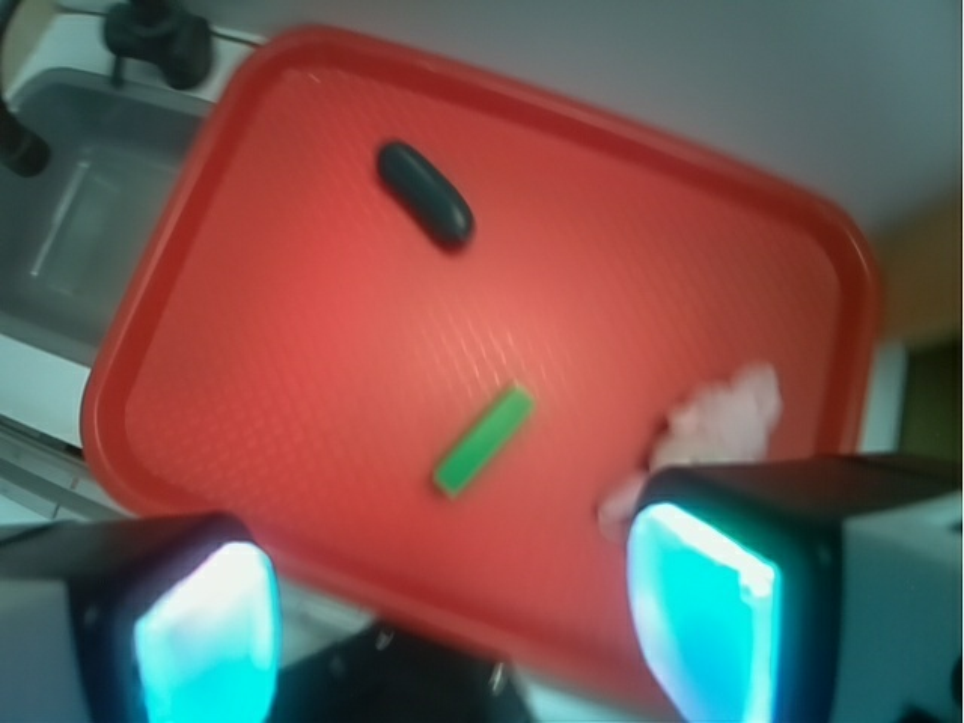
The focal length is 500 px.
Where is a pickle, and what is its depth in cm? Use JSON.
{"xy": [425, 193], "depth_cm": 27.1}
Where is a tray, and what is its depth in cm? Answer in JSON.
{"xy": [288, 377], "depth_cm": 27.1}
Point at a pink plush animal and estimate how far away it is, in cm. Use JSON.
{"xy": [722, 422], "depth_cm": 25.4}
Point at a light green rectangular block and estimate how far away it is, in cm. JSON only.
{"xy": [485, 440], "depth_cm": 24.9}
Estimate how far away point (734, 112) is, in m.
0.278
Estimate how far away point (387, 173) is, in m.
0.277
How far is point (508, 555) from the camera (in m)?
0.261
